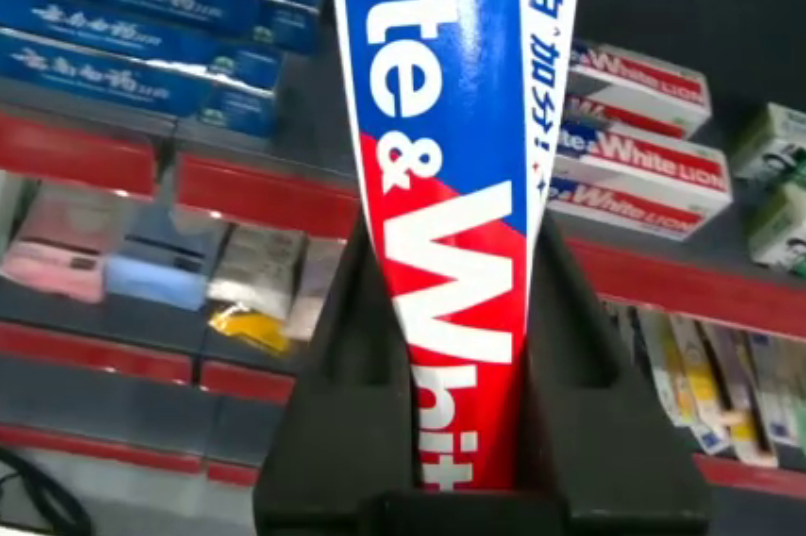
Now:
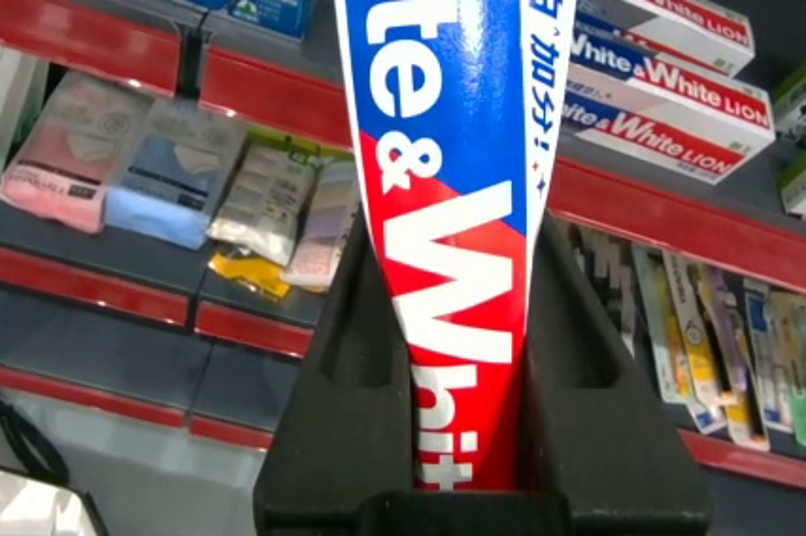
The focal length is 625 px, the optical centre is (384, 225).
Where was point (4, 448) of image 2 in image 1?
[28, 506]
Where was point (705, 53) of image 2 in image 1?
[662, 114]
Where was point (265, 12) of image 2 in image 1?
[231, 118]
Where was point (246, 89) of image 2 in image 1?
[221, 190]
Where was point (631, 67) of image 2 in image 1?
[585, 144]
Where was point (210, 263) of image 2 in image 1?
[211, 322]
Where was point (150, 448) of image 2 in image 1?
[169, 494]
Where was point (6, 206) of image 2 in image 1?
[10, 284]
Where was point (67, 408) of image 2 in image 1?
[86, 462]
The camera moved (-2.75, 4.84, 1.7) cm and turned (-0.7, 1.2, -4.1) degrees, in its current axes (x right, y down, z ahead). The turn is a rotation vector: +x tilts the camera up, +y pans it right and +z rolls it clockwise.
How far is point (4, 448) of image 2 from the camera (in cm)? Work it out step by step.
Match in image 1: (28, 506)
Lens distortion: small
Corrected for the turn = (28, 506) rotated by (0.7, -1.2, 4.1) degrees = (-7, 474)
Parallax in y = 474 − 448 = 26 px
Pixels from centre = 474 − 225 = 249 px
Depth = (focal length × move down − pixels from centre × move ahead) ÷ parallax = (625 × 4.84 − 249 × 1.7) ÷ 26 = (3025 − 423.3) ÷ 26 = 2601.7 ÷ 26 = 100.1 cm
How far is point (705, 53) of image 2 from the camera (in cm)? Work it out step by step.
Match in image 1: (662, 114)
Lens distortion: small
Corrected for the turn = (662, 114) rotated by (0.7, -1.2, 4.1) degrees = (654, 127)
Parallax in y = 127 − 53 = 74 px
Pixels from centre = 127 − 225 = -98 px
Depth = (focal length × move down − pixels from centre × move ahead) ÷ parallax = (625 × 4.84 − (-98) × 1.7) ÷ 74 = (3025 − (-166.6)) ÷ 74 = 3191.6 ÷ 74 = 43.1 cm
